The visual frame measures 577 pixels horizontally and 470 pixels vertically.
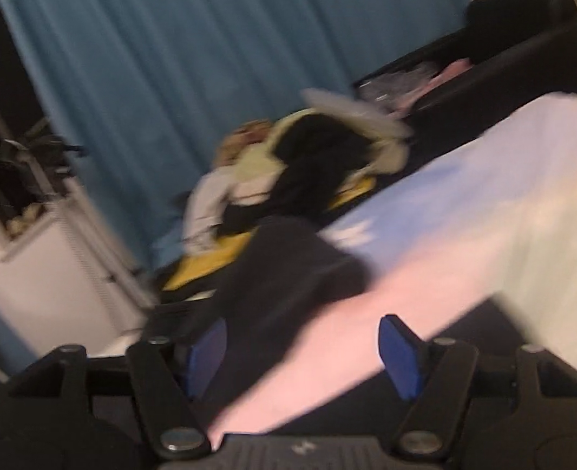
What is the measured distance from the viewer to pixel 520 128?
0.50 m

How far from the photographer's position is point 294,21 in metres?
1.35

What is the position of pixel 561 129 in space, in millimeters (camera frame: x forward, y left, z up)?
(436, -363, 140)

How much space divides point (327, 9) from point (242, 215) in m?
0.85

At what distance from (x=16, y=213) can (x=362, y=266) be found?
6.240 feet

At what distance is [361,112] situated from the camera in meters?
1.14

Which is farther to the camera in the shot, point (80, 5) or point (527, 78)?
point (80, 5)

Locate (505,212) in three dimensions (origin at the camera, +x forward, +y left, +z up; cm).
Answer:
(39.2, -23.5, 2.4)

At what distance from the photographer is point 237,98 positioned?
4.771 ft

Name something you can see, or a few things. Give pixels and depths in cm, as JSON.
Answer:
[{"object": "bed cover", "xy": [555, 213], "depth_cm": 34.3}, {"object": "shorts", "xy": [295, 284], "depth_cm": 48.1}]

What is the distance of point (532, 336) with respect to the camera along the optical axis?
26.7 centimetres

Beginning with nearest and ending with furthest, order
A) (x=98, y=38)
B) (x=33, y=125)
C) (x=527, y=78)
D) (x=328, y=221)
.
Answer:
1. (x=527, y=78)
2. (x=328, y=221)
3. (x=98, y=38)
4. (x=33, y=125)

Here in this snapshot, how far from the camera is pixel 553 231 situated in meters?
0.33

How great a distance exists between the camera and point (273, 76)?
4.703 feet

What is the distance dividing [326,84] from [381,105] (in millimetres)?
251

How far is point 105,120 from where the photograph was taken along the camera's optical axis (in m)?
1.38

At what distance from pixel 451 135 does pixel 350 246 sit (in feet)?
1.67

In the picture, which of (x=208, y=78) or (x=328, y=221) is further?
(x=208, y=78)
